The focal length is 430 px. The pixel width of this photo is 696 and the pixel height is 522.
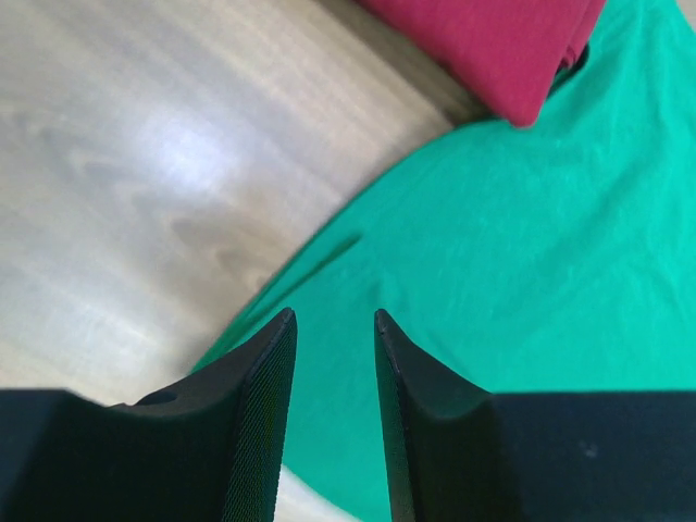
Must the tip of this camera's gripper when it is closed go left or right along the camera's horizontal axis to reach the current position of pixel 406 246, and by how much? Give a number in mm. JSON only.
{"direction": "right", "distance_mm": 37}

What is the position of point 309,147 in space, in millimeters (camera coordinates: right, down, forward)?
(-21, -61, 218)

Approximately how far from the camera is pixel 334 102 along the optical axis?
21.9cm

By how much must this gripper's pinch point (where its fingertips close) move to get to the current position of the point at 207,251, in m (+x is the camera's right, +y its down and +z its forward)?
(-0.065, -0.026, 0.063)

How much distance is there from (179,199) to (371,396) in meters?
0.148

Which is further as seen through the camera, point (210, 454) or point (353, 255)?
point (353, 255)

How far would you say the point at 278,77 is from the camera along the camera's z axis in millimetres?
210

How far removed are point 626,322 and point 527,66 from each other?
0.633 ft

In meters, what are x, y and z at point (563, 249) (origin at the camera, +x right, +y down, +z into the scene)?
(0.134, -0.010, 0.266)

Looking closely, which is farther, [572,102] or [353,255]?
[572,102]

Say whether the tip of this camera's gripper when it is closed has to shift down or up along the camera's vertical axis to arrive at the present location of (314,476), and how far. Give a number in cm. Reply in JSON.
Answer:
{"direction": "down", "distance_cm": 10.1}

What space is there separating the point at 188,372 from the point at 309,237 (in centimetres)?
9.3

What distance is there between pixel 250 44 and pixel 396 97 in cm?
7.8

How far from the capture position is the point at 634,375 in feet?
0.971

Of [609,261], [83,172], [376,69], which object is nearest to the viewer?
[83,172]

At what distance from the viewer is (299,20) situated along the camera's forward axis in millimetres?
209

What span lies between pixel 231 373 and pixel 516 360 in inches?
8.77

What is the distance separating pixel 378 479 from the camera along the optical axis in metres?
0.251

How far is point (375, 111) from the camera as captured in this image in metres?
0.225

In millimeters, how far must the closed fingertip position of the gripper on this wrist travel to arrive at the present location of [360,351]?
95

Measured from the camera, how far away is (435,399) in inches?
2.91

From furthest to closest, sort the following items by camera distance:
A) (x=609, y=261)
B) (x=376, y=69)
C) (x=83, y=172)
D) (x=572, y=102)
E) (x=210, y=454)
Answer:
(x=609, y=261) > (x=572, y=102) > (x=376, y=69) > (x=83, y=172) > (x=210, y=454)

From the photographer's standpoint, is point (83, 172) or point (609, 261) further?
point (609, 261)

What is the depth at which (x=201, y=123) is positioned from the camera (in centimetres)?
20.3

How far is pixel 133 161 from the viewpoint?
0.647 feet

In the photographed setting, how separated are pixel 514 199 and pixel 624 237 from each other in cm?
8.9

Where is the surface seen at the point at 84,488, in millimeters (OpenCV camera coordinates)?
(-24, 20, 39)
